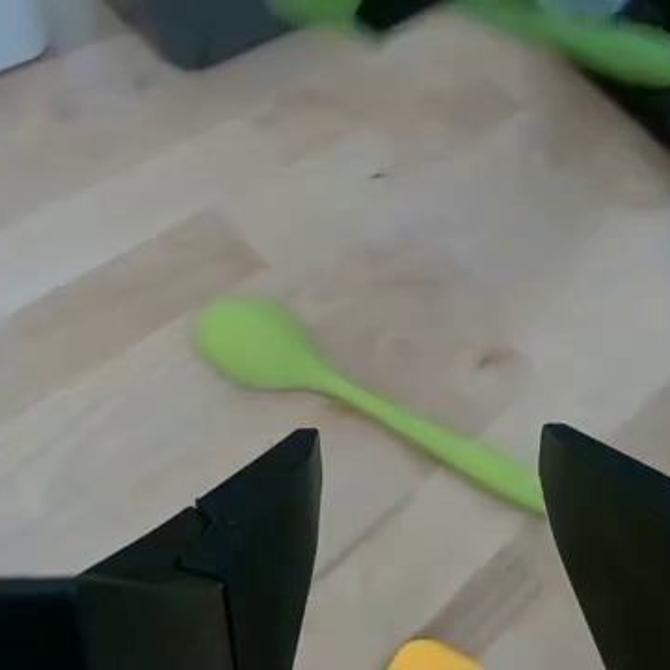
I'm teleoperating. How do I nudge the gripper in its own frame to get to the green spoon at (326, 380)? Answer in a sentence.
It's 3.2 centimeters to the left, 6.5 centimeters down and 17.7 centimeters forward.

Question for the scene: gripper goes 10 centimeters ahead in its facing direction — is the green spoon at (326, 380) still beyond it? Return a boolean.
True

